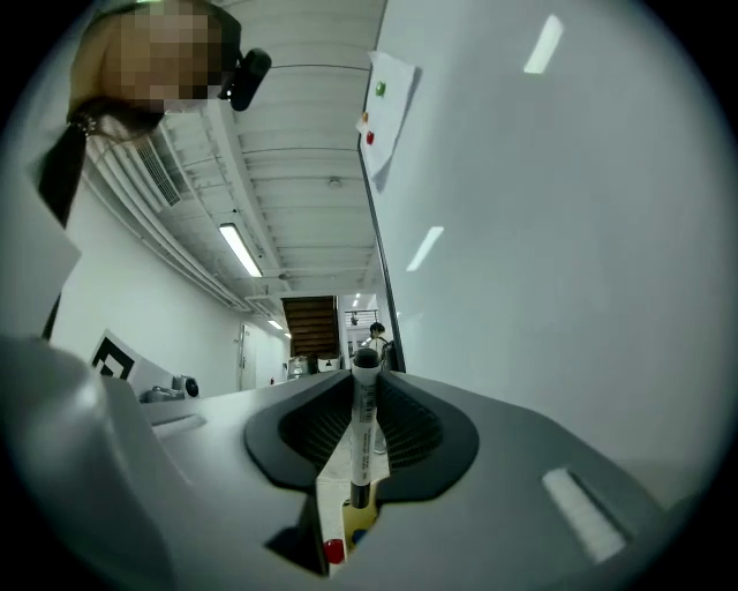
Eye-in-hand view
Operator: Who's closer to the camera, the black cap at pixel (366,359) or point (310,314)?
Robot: I'd say the black cap at pixel (366,359).
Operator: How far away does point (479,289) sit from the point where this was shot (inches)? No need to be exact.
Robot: 4 inches, roughly.
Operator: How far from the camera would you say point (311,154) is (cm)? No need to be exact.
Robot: Around 132 centimetres.
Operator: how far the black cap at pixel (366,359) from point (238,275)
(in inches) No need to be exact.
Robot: They're about 144 inches apart.
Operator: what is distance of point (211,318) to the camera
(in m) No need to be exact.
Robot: Estimated at 2.62 metres.
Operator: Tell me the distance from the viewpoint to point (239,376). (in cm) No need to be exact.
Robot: Point (239,376) sits about 323 centimetres away.
